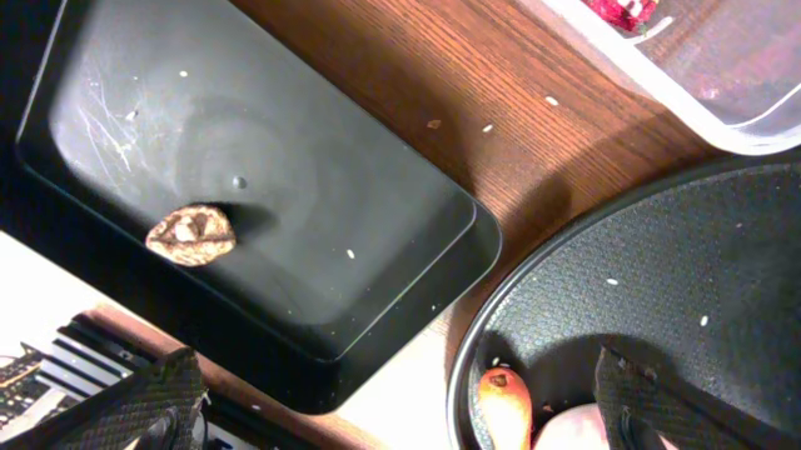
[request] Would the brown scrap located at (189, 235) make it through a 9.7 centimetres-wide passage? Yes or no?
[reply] yes
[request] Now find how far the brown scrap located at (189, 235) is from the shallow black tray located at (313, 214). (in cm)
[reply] 7.1 centimetres
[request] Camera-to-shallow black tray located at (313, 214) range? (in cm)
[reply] 24.9 centimetres
